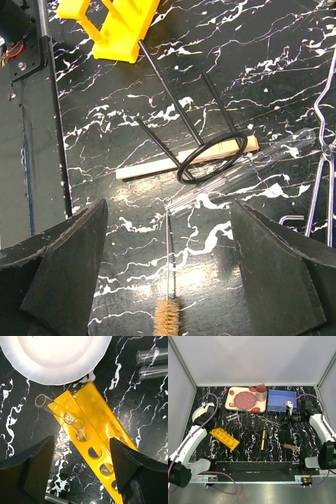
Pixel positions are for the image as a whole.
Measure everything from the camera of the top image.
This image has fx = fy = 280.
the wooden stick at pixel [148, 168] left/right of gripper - left
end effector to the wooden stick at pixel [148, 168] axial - 139 millimetres
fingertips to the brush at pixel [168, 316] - 184 millimetres
